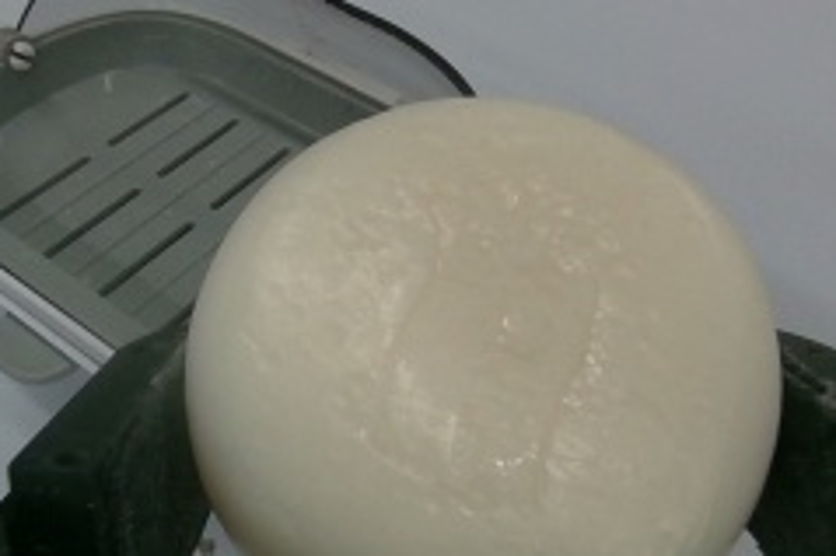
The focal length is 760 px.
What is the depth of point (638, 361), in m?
0.06
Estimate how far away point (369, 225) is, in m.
0.07
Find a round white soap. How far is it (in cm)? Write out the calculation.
Location: (484, 365)
Opposite edges: (187, 389), (778, 389)
Apparent size = 778 - 187 = 591 px
Actual size ≈ 5.4 cm
Distance = focal length * actual size / apparent size = 760 * 5.4 / 591 = 6.9 cm
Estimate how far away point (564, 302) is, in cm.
6.6
